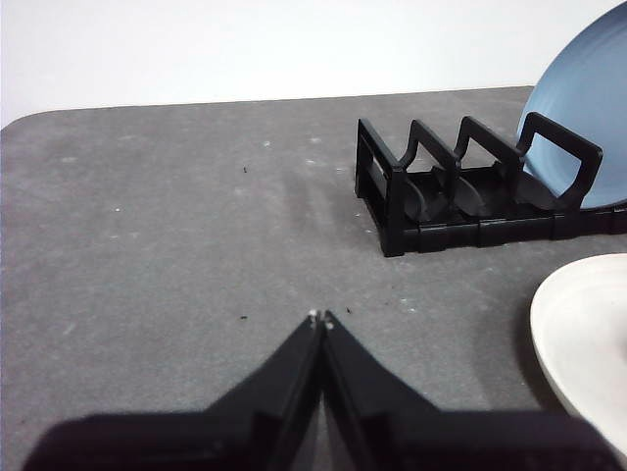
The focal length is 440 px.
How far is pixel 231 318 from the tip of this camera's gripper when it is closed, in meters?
0.19

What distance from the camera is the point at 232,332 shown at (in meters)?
0.29

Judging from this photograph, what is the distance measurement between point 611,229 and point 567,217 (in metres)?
0.05

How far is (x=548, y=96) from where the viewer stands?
1.518 feet

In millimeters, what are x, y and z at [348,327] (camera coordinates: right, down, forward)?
(18, 61, 297)

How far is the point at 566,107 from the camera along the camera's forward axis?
1.482 ft

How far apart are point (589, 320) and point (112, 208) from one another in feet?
1.35

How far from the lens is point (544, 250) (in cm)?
37.1

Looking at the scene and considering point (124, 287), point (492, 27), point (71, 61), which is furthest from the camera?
point (492, 27)

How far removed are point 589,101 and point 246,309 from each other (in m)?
0.39

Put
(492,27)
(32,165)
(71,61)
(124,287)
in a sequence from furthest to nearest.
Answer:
(492,27), (71,61), (32,165), (124,287)

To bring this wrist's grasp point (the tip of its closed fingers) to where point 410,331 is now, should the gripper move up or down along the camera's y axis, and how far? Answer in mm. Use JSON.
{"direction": "down", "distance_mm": 33}

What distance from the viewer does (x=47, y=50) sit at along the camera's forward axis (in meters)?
0.67

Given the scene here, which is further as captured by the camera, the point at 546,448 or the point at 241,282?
the point at 241,282

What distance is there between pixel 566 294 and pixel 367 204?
7.45 inches

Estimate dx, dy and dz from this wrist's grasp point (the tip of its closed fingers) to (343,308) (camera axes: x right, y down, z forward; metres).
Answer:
(0.015, 0.021, 0.189)

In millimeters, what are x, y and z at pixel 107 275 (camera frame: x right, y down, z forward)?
(-165, 30, 344)

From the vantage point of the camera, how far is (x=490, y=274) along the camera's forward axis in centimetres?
34.4

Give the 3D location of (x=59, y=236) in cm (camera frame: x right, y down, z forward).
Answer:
(-22.8, 0.0, 39.0)

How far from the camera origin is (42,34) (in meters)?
0.66

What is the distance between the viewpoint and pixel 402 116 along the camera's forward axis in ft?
2.19

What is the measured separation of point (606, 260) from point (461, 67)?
0.56 meters

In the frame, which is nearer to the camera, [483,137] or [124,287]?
[124,287]

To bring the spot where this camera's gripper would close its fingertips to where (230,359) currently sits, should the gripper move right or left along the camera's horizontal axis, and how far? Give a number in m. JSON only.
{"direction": "left", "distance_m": 0.057}

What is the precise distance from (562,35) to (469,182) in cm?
50.4

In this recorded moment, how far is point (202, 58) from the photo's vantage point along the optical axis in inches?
27.77

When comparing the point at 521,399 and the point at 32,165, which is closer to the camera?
the point at 521,399
